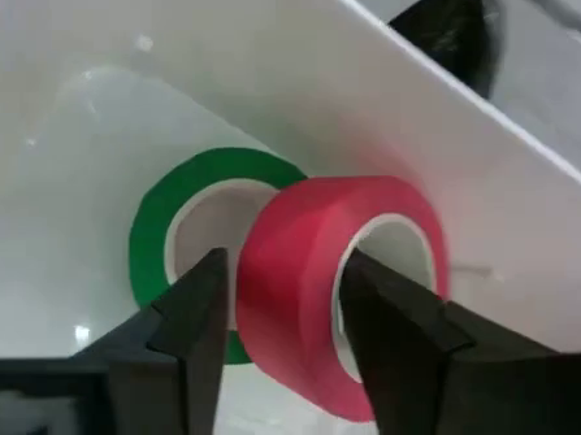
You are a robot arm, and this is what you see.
Q: What does the arm have to do, in the gripper's frame, to bring its fingertips to the green tape @ (221,164) (millimetres)?
A: Left by 20 millimetres / up by 22 millimetres / forward by 27 millimetres.
